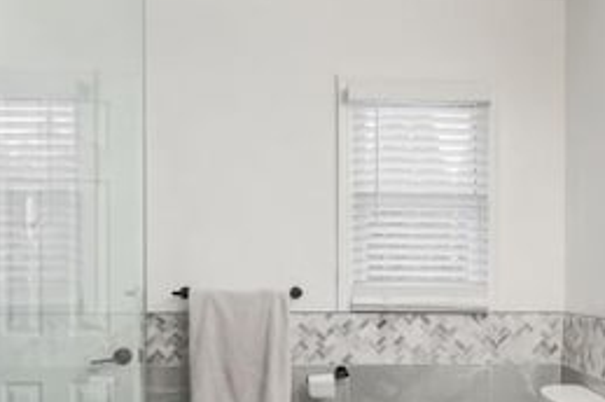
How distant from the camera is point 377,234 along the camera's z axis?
2557mm

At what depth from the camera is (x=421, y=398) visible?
2444 millimetres

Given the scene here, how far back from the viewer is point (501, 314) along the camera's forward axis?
247 centimetres

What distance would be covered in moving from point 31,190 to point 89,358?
0.48 metres

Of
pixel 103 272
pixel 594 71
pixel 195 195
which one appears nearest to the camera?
pixel 103 272

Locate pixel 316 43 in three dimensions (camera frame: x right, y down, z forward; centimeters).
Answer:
(8, -62, 271)

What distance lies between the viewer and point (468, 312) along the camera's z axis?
2.47 m

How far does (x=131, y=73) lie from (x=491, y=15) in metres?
1.44

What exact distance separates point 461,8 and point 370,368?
1524 millimetres

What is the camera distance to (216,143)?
2.69m

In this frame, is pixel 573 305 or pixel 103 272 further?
pixel 573 305

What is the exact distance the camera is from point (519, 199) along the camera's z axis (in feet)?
8.30

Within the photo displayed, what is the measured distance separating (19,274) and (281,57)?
4.86 feet

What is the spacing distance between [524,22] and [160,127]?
155 cm

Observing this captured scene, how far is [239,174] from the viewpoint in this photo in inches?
105

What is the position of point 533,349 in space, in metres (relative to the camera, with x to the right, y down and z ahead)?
(0.96, 0.62, 2.44)

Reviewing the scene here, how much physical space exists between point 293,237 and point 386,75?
759 millimetres

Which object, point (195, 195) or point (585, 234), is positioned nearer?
point (585, 234)

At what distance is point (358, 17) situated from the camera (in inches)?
106

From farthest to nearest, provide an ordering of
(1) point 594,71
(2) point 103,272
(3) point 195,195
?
(3) point 195,195, (1) point 594,71, (2) point 103,272

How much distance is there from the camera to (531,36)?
2608 millimetres

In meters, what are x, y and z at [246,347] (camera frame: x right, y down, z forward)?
(-0.21, 0.58, 2.47)

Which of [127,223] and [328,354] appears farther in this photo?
[328,354]
